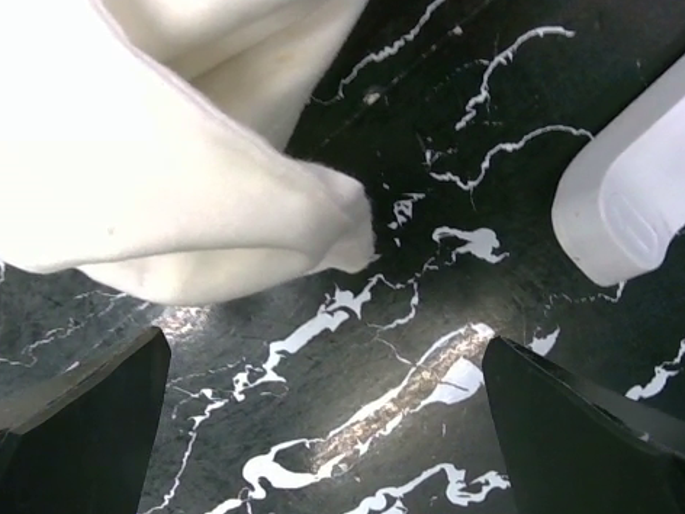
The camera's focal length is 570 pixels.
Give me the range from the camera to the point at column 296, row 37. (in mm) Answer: Around 143 millimetres.
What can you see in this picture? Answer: Cream cloth, a white rounded object, a dark veined surface and two dark gripper fingers.
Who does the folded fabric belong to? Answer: The photo can't tell me that.
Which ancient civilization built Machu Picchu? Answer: The Inca.
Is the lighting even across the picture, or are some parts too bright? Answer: It's uneven, with the upper left washed out by bright light and shiny glare on the surface.
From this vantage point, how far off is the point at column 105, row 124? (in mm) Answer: Roughly 111 millimetres from the viewpoint.
